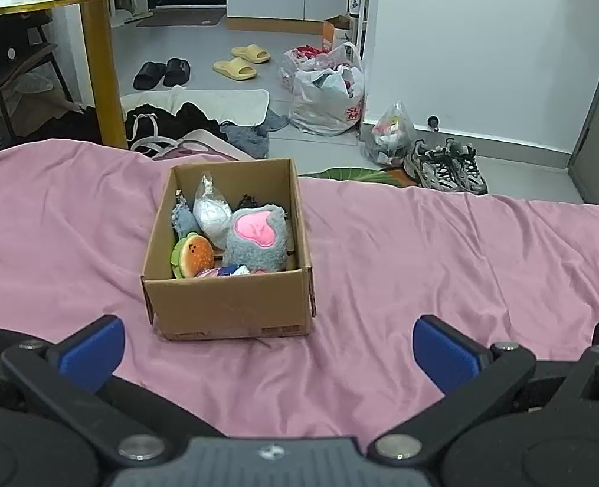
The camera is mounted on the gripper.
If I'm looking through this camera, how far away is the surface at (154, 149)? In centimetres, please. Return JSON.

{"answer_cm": 132.4}

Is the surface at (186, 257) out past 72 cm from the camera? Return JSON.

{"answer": false}

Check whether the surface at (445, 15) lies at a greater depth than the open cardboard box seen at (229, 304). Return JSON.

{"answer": true}

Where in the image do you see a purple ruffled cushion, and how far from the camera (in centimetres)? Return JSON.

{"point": null, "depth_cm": null}

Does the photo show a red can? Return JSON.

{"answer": false}

